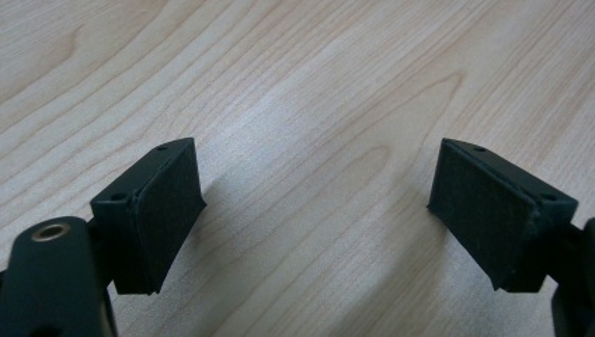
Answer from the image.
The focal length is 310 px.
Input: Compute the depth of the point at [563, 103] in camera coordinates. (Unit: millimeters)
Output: 125
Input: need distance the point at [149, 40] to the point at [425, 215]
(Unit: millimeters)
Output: 132
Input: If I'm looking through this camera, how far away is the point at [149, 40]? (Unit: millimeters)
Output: 130
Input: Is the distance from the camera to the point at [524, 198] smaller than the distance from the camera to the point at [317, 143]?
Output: Yes
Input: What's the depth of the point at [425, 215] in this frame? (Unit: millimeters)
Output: 105
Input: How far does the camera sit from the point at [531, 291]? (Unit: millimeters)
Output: 71
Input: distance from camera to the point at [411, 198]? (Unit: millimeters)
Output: 107
